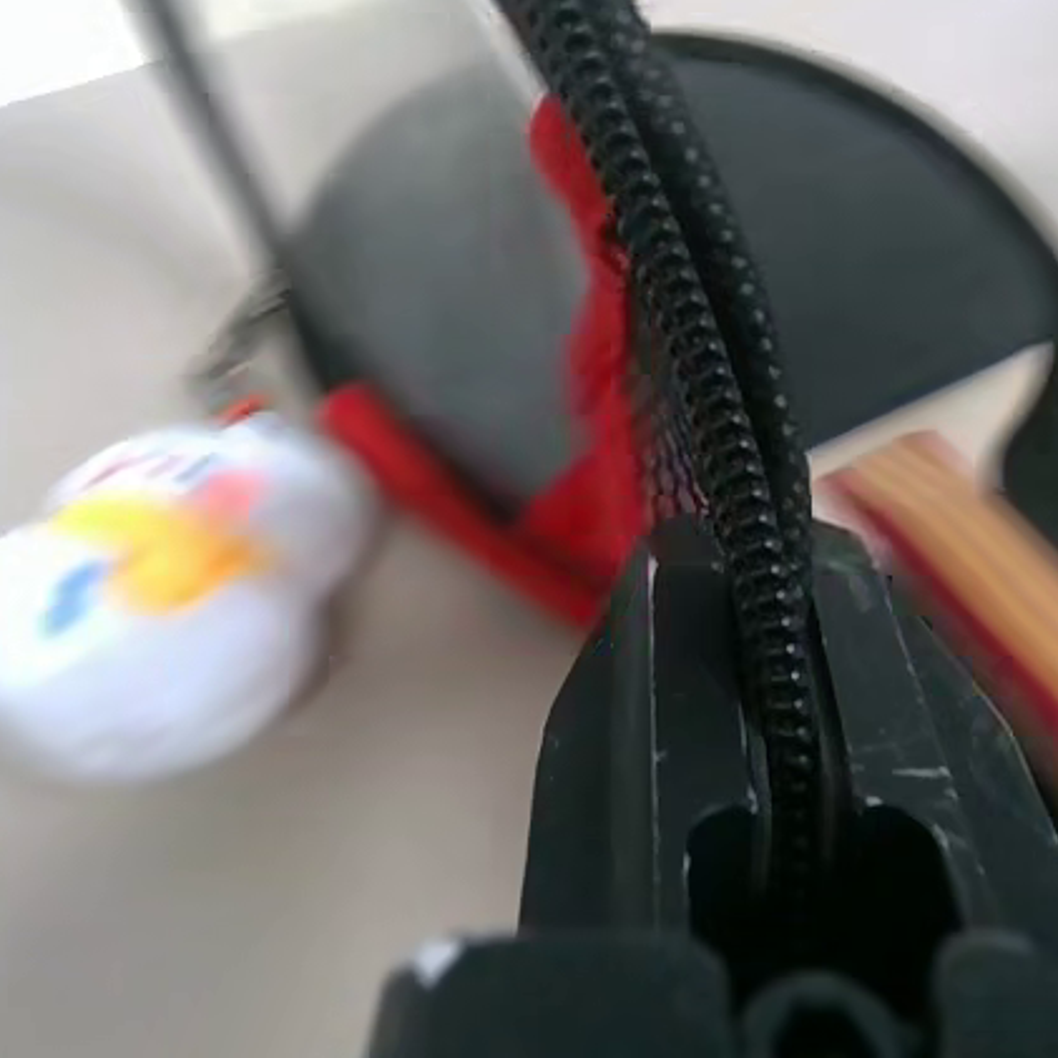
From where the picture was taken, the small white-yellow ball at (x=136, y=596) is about 16cm away.
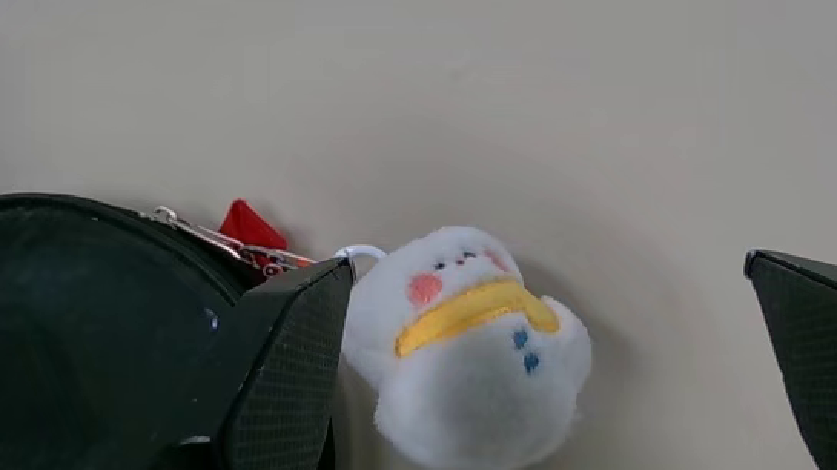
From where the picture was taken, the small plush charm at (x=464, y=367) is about 13cm away.
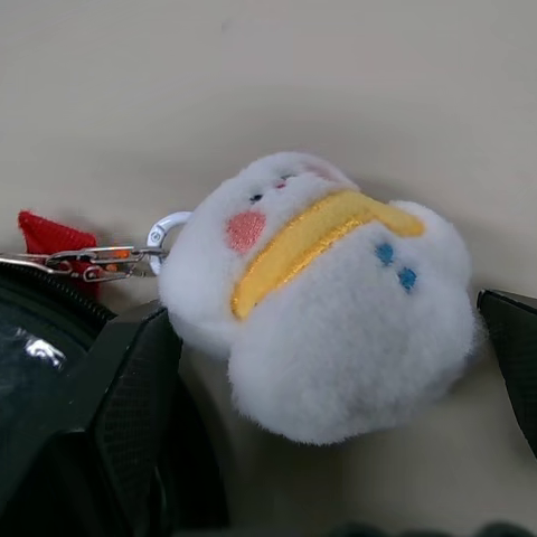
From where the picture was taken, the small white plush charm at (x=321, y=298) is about 8cm away.
